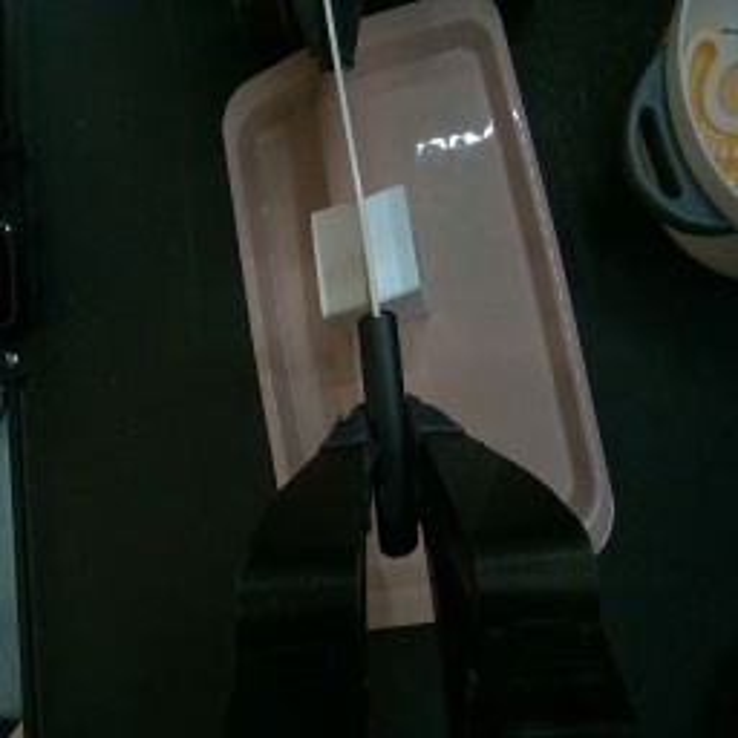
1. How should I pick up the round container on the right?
Hold it by its grey side handle.
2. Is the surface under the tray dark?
Yes, it's nearly black.
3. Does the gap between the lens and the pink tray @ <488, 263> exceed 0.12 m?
Yes
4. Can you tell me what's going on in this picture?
A black gripper holds a thin-bladed tool with a black handle over a white block in a pinkish tray on a dark surface, with part of a round container at the right.
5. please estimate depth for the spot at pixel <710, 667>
About 0.203 m
